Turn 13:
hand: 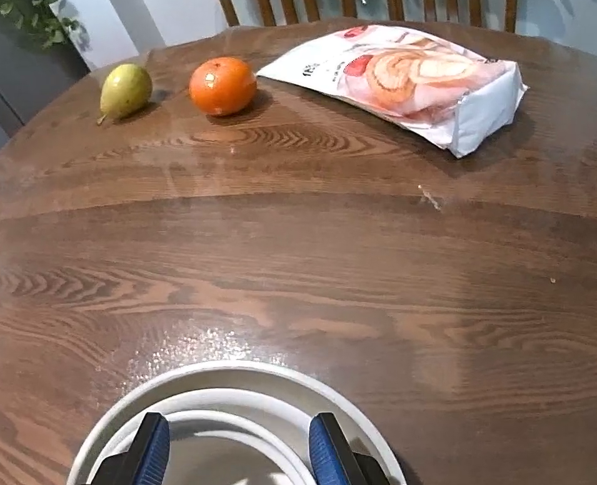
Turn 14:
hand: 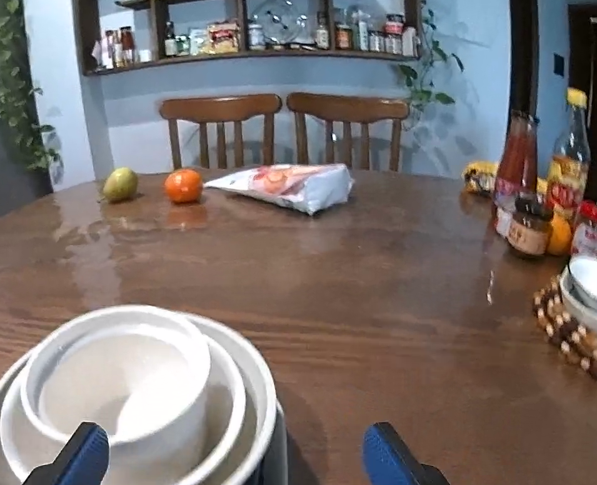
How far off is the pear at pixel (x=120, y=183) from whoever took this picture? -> 60.0 cm
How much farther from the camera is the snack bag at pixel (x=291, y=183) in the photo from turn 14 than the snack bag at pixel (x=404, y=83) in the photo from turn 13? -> 27.3 cm
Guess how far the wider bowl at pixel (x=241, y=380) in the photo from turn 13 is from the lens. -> 13.5 cm
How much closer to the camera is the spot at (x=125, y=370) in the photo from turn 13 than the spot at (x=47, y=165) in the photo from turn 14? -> 115.3 cm
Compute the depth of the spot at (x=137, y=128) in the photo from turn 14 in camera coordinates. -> 151.6 cm
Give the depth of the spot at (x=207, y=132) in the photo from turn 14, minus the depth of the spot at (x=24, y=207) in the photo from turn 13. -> 108.6 cm
